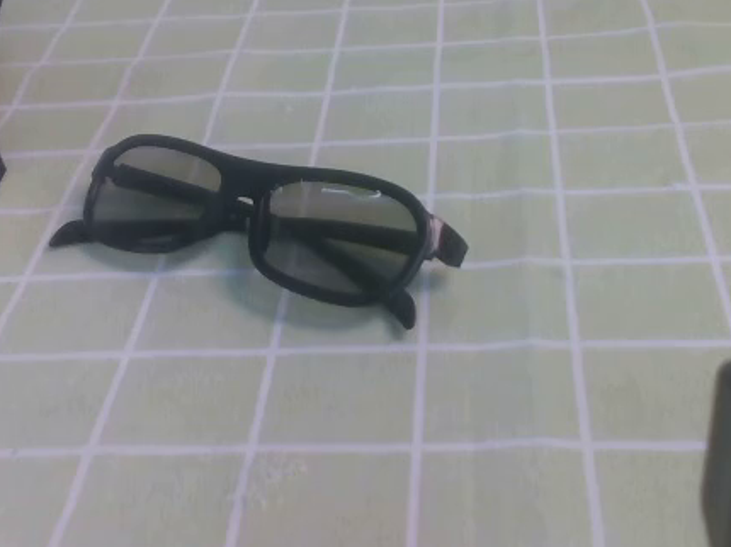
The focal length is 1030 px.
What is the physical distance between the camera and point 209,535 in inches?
11.63

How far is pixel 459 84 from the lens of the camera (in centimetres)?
46.5

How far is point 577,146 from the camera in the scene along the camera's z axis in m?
0.418

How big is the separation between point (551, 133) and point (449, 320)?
0.118 m

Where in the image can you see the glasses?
(267, 221)

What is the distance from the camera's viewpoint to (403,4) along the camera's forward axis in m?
0.530

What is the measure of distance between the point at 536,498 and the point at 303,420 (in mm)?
77

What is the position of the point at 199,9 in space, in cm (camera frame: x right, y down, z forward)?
(-8.8, -14.1, 55.0)

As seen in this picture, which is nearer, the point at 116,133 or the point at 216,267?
the point at 216,267

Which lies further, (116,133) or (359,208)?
(116,133)

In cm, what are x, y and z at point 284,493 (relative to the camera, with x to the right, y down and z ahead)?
(-2.3, 6.4, 30.3)

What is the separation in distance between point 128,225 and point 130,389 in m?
0.088

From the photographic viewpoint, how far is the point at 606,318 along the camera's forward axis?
342 millimetres

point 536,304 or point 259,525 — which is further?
point 536,304

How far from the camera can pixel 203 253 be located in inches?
15.44

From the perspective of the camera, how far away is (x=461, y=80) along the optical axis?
0.467 m

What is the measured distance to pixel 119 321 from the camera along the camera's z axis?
0.368 metres

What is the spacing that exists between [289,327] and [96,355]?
0.217ft
